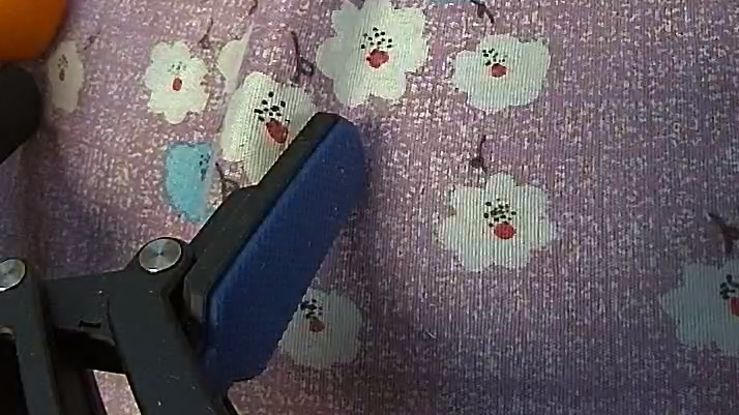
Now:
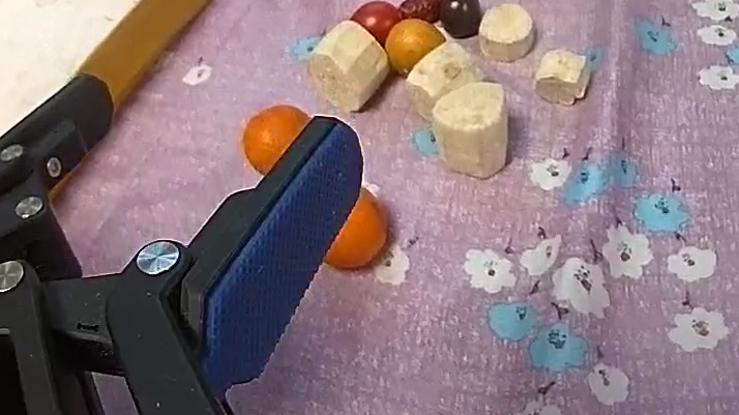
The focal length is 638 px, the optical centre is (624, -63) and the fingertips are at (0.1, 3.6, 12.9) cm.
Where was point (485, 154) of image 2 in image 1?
out of view
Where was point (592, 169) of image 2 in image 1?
out of view
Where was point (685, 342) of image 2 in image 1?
[468, 248]
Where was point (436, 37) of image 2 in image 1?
out of view
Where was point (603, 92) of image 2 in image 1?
out of view
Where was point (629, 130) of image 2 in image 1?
out of view
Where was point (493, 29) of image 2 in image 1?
out of view
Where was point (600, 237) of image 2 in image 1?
[315, 28]
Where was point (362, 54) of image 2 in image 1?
out of view
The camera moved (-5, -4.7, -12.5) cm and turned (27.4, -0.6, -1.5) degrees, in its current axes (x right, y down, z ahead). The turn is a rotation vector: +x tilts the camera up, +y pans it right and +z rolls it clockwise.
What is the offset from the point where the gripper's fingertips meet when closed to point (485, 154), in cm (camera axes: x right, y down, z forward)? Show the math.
Match in image 1: out of view, so can't triangulate
Depth ≈ 24.7 cm
Right of the camera ≈ -5.7 cm
Down from the camera ≈ 8.9 cm
Offset = (right, down, depth) - fingertips = (-5.7, 8.9, 24.7) - (0.1, 3.6, 12.9) = (-5.8, 5.3, 11.8) cm
Between the fingers? no
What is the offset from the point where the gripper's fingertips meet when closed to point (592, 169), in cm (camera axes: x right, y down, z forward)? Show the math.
Match in image 1: out of view, so can't triangulate
Depth ≈ 24.3 cm
Right of the camera ≈ -1.3 cm
Down from the camera ≈ 9.3 cm
Offset = (right, down, depth) - fingertips = (-1.3, 9.3, 24.3) - (0.1, 3.6, 12.9) = (-1.4, 5.7, 11.4) cm
Between the fingers? no
